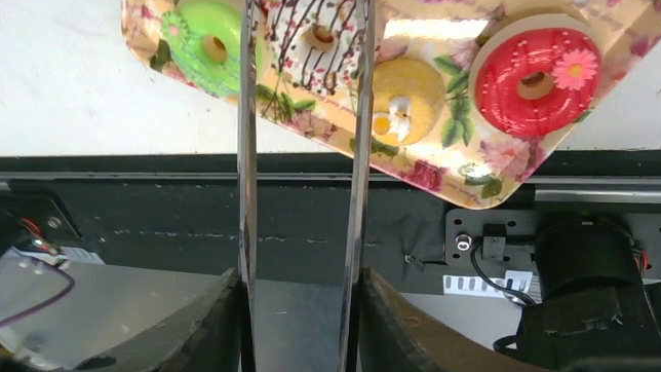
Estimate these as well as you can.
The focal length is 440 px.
If one person said the red donut at column 554, row 51 is left of the green iced donut at column 201, row 29 and another said the green iced donut at column 201, row 29 is left of the red donut at column 554, row 51, which claim would be right, the first claim or the second claim?
the second claim
If you pull the red donut at column 554, row 51 toward the centre of the photo, on which side of it are you, left or right?
left
Assuming x increases rightward, does the flowered tray at column 470, row 164 have a larger x-coordinate than the image's centre pixel?
yes
